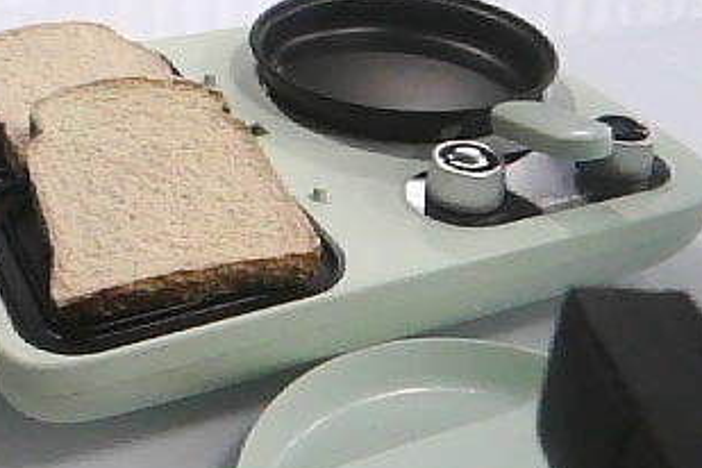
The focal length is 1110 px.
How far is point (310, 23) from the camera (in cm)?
65.4
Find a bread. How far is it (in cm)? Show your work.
Position in the image: (164, 203)
Edge pixels: (40, 210), (273, 168)
Size in the image = √((273 - 40)² + (210 - 168)²) = 237 px
Physical size ≈ 10.2 cm
Depth = focal length × physical size / size in the image = 1110 × 10.2 / 237 = 47.8 cm
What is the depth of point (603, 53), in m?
0.79
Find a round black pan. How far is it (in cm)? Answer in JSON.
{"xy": [387, 64], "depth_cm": 63.7}
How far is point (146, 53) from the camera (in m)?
0.59
